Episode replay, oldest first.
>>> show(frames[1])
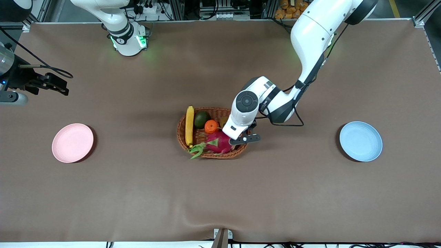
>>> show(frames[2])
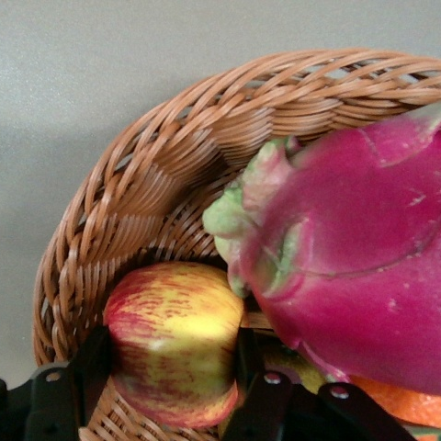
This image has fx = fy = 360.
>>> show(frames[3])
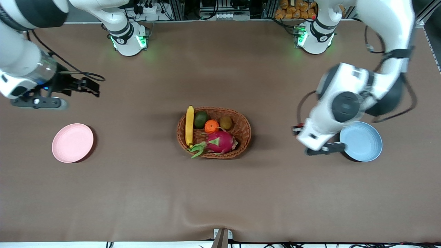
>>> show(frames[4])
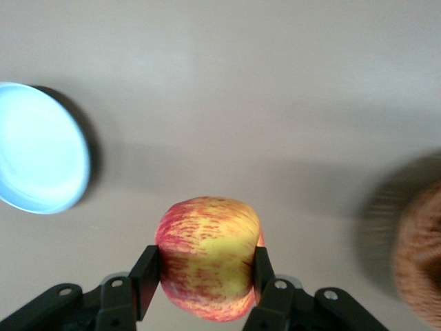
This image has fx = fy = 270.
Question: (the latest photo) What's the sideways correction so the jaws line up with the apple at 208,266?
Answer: 0.3 centimeters to the right.

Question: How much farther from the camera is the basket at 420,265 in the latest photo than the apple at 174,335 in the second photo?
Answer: 22.5 centimeters.

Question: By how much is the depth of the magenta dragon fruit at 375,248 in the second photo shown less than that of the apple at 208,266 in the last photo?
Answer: 3.1 centimeters.

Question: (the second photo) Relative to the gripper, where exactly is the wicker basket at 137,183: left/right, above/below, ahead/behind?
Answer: 1.2 centimeters to the left, 8.0 centimeters up and 2.1 centimeters back.

